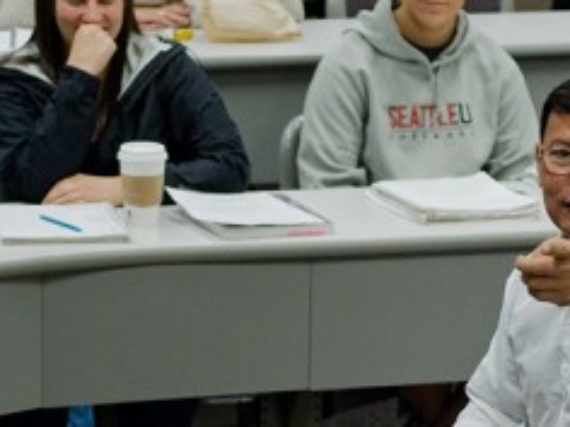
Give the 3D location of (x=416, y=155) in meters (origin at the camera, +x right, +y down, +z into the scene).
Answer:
(0.27, -0.12, 4.80)

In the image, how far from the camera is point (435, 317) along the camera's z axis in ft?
14.0

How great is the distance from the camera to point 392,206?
441 centimetres

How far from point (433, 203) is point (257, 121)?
1.21 metres

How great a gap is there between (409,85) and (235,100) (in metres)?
0.75

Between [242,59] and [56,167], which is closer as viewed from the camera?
[56,167]

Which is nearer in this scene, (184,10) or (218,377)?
(218,377)

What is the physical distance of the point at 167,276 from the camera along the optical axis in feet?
13.6

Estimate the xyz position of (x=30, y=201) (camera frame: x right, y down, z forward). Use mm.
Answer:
(-490, -23, 4444)

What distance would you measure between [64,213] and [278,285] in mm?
415

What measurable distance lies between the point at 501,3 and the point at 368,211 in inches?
74.9

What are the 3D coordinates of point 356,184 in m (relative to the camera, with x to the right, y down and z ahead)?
(0.15, -0.06, 4.73)

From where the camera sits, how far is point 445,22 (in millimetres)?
4749

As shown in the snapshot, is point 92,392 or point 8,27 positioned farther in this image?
point 8,27

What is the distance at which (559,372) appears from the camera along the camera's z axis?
3.25 m

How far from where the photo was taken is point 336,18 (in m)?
5.95

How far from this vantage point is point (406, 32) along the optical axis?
479 cm

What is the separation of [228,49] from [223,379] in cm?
138

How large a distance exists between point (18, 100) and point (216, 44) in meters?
1.09

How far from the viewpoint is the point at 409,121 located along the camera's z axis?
478 cm

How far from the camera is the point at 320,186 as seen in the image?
15.3 ft
